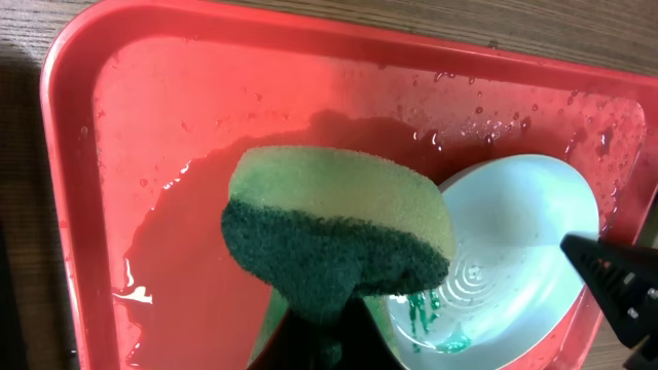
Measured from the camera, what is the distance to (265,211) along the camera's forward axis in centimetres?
7.3

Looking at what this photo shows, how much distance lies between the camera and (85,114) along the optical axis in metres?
0.152

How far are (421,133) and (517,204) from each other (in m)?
0.099

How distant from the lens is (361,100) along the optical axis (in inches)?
7.45

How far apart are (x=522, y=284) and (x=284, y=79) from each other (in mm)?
249

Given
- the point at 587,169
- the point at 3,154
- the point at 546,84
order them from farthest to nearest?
1. the point at 587,169
2. the point at 546,84
3. the point at 3,154

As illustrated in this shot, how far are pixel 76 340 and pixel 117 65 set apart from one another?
0.141 metres

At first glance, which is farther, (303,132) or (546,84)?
(546,84)

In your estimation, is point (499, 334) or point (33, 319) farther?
point (499, 334)

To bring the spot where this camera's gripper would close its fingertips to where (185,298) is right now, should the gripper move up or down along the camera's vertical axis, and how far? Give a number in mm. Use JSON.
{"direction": "down", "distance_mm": 33}

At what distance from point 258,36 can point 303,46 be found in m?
0.023

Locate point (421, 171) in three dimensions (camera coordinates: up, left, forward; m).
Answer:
(0.010, -0.058, 0.215)

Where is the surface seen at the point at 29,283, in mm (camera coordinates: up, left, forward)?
(-50, 155, 170)

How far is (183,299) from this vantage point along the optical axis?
196 mm

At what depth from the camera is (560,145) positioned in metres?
0.243

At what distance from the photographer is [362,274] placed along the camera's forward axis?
0.075 metres

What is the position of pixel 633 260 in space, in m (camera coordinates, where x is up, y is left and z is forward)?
(-0.050, -0.204, 0.222)

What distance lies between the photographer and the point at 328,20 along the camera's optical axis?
0.565 ft

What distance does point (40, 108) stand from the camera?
0.489 feet

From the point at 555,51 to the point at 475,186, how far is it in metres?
0.104

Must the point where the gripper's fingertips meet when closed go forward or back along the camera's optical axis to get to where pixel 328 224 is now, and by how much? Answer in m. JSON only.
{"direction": "back", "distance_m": 0.025}

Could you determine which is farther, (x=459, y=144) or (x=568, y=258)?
(x=568, y=258)

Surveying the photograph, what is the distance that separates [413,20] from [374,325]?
17.2 centimetres

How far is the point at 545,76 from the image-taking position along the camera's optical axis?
21.2 cm

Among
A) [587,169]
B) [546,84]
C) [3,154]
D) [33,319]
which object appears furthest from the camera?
[587,169]

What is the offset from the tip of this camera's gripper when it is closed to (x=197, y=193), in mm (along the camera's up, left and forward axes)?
(30, 70, 84)

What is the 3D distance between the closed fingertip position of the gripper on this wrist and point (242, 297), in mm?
129
